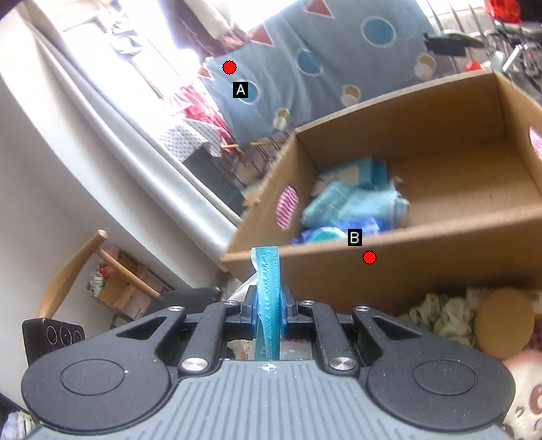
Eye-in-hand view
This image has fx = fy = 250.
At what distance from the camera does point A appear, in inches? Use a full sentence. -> The distance from the camera to point A is 61.5 inches.
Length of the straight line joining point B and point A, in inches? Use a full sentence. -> The 3D distance between point B and point A comes to 74.5 inches.
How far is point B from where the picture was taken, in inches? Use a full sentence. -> Along the camera's viewing axis, point B is 6.5 inches out.
